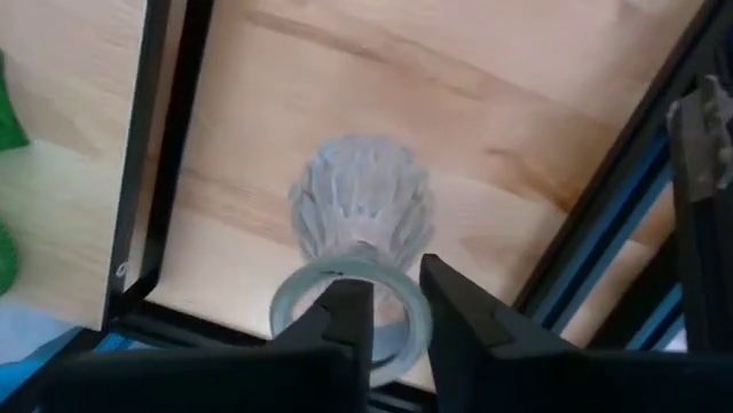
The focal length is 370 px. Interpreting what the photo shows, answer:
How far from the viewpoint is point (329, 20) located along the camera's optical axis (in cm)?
16.4

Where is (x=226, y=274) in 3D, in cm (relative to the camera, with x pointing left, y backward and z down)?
(8.0, -21.3, 4.1)

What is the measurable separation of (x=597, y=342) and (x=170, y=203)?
255 mm

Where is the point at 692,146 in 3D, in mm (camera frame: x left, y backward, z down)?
(-124, -138, -22)

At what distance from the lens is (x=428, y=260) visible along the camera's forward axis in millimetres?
96

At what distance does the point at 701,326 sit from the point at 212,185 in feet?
0.682

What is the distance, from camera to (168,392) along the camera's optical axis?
0.117 feet

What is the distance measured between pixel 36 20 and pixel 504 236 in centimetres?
21.6

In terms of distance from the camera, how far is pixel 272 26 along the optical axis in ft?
0.544

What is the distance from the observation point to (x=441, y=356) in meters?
0.083

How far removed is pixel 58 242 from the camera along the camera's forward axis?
156 millimetres

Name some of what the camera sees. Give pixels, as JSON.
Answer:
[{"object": "clear ribbed vase", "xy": [361, 200]}]

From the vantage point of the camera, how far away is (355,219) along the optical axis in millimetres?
123

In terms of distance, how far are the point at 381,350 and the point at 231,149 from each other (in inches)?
5.25

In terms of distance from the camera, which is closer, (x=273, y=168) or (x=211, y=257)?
(x=273, y=168)

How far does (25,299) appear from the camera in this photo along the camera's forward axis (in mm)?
167

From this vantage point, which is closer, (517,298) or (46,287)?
(46,287)

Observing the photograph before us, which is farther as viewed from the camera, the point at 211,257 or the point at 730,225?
the point at 211,257
